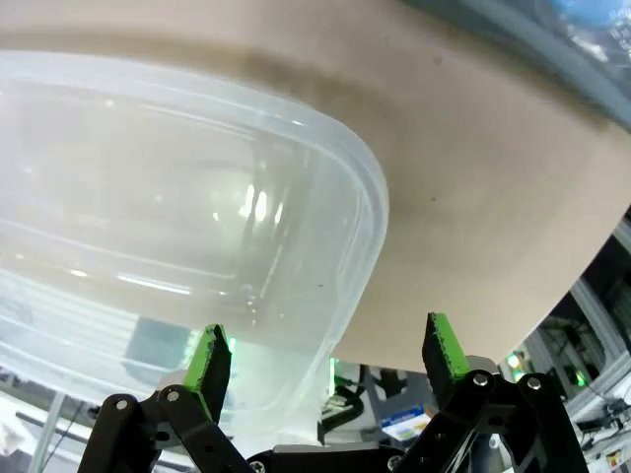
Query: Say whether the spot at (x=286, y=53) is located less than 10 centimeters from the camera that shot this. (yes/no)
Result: no
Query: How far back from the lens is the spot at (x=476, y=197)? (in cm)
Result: 22.6 centimeters
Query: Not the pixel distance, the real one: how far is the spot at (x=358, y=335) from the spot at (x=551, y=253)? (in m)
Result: 0.181 meters
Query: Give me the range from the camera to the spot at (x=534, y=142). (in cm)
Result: 20.0 centimeters
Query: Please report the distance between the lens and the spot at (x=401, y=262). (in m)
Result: 0.257 meters
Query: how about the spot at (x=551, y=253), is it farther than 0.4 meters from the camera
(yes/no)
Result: no
